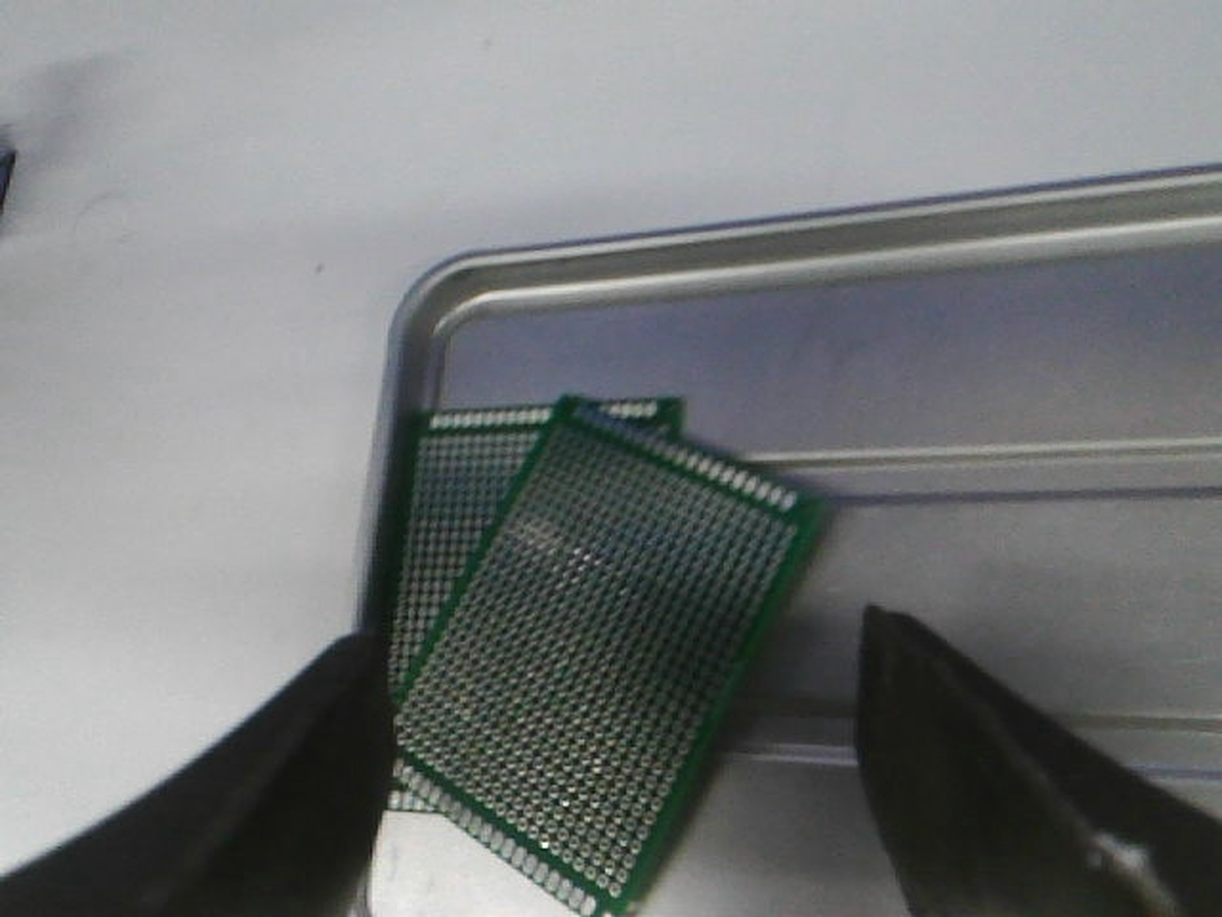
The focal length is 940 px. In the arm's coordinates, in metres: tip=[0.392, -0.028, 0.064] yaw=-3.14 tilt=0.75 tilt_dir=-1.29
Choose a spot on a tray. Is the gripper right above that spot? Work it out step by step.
Tray: at (986, 371)
Going straight down, the gripper lands at: (709, 722)
Error right in the picture ≈ 0.055 m
Error up in the picture ≈ 0.060 m
Picture right, in the arm's axes = (cos(yaw), sin(yaw)) = (cos(-3.14), sin(-3.14)) = (-1.000, -0.002)
Picture up, in the arm's axes = (-sin(yaw), cos(yaw)) = (0.002, -1.000)
Move = error right · picture right + error up · picture up = 0.055 · (-1.000, -0.002) + 0.060 · (0.002, -1.000) = (-0.055, -0.060) m
New position = tip + move = (0.392, -0.028) + (-0.055, -0.060) = (0.337, -0.088) m
Distance to move = √((-0.055)² + (-0.060)²) = 0.081 m
Lined up (within 0.02 m)? 0.081 ≥ 0.02, so no
